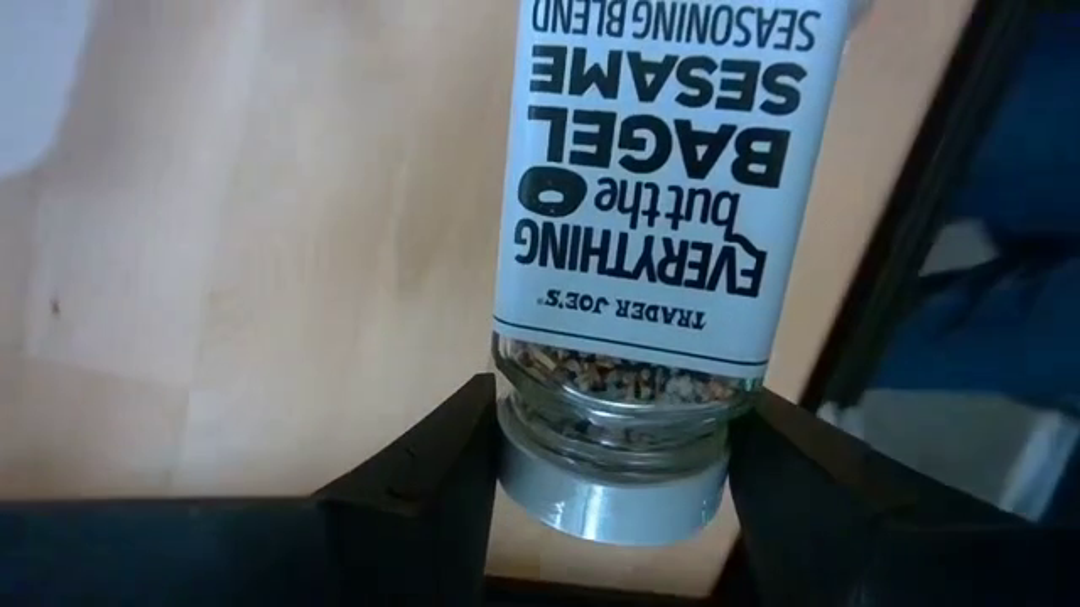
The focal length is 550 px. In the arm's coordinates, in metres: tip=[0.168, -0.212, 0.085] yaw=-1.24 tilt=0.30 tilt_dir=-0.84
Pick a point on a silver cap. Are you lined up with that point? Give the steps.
Silver cap: pixel (611, 503)
Spot straight below the gripper: (595, 404)
Offset right in the image ≈ -0.006 m (measured in the arm's xy plane; from this camera angle, the point appears right of the landing spot)
Offset up in the image ≈ -0.006 m
Image right, in the arm's axes = (cos(yaw), sin(yaw)) = (cos(-1.24), sin(-1.24)) = (0.325, -0.946)
Image up, in the arm's axes = (-sin(yaw), cos(yaw)) = (0.946, 0.325)
Move = offset right × image right + offset up × image up = -0.006 × (0.325, -0.946) + (-0.006) × (0.946, 0.325) = (-0.008, 0.004) m
Goal = tip + move = (0.168, -0.212) + (-0.008, 0.004) = (0.160, -0.208) m
Length of the move = √((-0.008)² + 0.004²) = 0.009 m
Lined up (within 0.02 m)? 0.009 < 0.02, so yes
